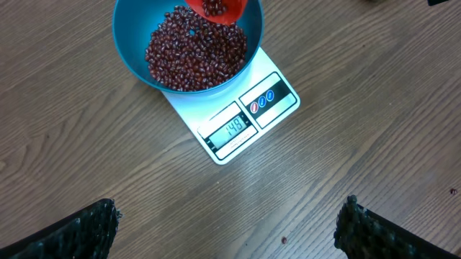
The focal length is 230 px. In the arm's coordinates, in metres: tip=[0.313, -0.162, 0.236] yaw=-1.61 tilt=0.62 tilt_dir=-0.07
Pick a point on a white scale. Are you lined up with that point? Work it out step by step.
White scale: pixel (248, 116)
Spot straight below the gripper: (227, 180)
Error right in the image ~ 0.028 m
Error up in the image ~ 0.091 m
Image right, in the arm's axes = (cos(yaw), sin(yaw)) = (cos(-1.61), sin(-1.61)) = (-0.039, -0.999)
Image up, in the arm's axes = (-sin(yaw), cos(yaw)) = (0.999, -0.039)
Move = error right * image right + error up * image up = 0.028 * (-0.039, -0.999) + 0.091 * (0.999, -0.039) = (0.090, -0.032) m
Target = tip + move = (0.313, -0.162) + (0.090, -0.032) = (0.403, -0.194) m
Distance to move = sqrt(0.090**2 + (-0.032)**2) = 0.096 m
Lined up (within 0.02 m)? 0.096 >= 0.02, so no
